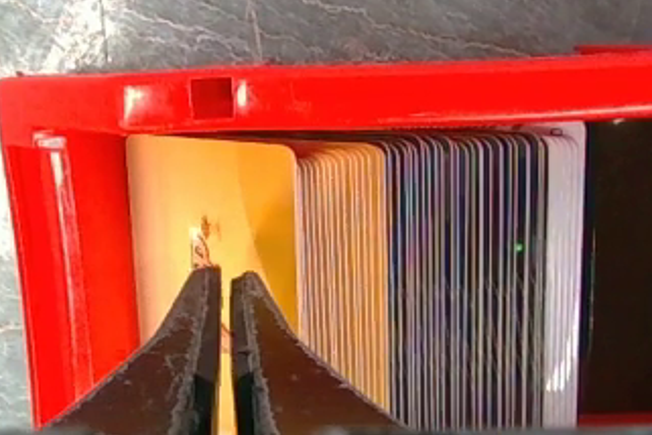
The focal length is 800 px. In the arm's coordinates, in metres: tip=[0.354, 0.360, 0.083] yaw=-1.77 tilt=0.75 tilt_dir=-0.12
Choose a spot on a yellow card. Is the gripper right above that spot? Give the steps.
Yellow card: at (196, 214)
Where the gripper would land: (242, 224)
Gap right in the image: about -0.007 m
Gap up in the image: about 0.011 m
Image right, in the arm's axes = (cos(yaw), sin(yaw)) = (cos(-1.77), sin(-1.77)) = (-0.198, -0.980)
Image up, in the arm's axes = (-sin(yaw), cos(yaw)) = (0.980, -0.198)
Move = gap right * image right + gap up * image up = -0.007 * (-0.198, -0.980) + 0.011 * (0.980, -0.198) = (0.012, 0.005) m
New position = tip + move = (0.354, 0.360) + (0.012, 0.005) = (0.366, 0.365) m
Length of the move = sqrt(0.012^2 + 0.005^2) = 0.013 m
Lined up (within 0.02 m)? 0.013 < 0.02, so yes
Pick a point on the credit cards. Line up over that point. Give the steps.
Credit cards: at (441, 273)
Where the gripper would land: (242, 224)
Gap right in the image: about 0.041 m
Gap up in the image: about 0.002 m
Image right, in the arm's axes = (cos(yaw), sin(yaw)) = (cos(-1.77), sin(-1.77)) = (-0.198, -0.980)
Image up, in the arm's axes = (-sin(yaw), cos(yaw)) = (0.980, -0.198)
Move = gap right * image right + gap up * image up = 0.041 * (-0.198, -0.980) + 0.002 * (0.980, -0.198) = (-0.006, -0.041) m
New position = tip + move = (0.354, 0.360) + (-0.006, -0.041) = (0.348, 0.319) m
Length of the move = sqrt((-0.006)^2 + (-0.041)^2) = 0.041 m
Lined up already (within 0.02 m)? 0.041 >= 0.02, so no
